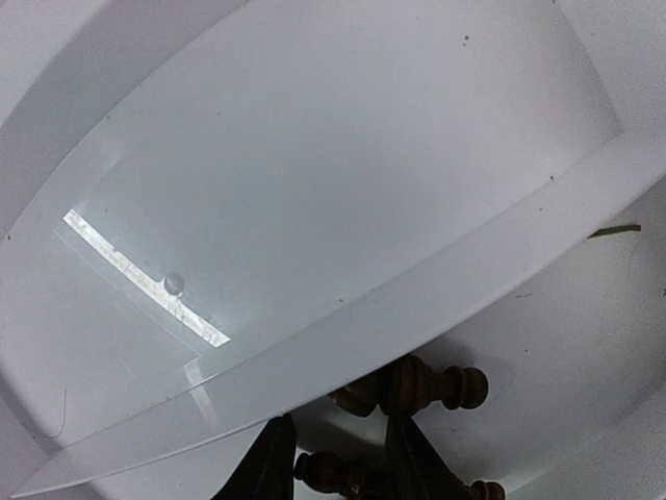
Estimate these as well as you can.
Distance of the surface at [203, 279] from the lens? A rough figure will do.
roughly 86 millimeters

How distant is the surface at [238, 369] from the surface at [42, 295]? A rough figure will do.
roughly 74 millimeters

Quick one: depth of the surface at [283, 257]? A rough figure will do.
roughly 84 millimeters

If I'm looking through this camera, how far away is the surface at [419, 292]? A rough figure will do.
roughly 78 millimeters

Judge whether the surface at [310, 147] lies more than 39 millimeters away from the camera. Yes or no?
yes

